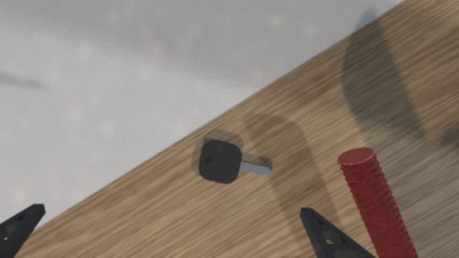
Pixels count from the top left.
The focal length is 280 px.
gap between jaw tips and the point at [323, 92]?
From the end effector fingertips to the point at [323, 92] it is 4.9 inches.
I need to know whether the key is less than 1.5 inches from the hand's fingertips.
No.
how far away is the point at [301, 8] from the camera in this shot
The range from the camera to the point at [301, 8] is 7.0 inches.
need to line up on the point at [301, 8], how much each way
To center the point at [301, 8] on the tool axis, the gripper moves 2.9 inches right and 2.7 inches up.
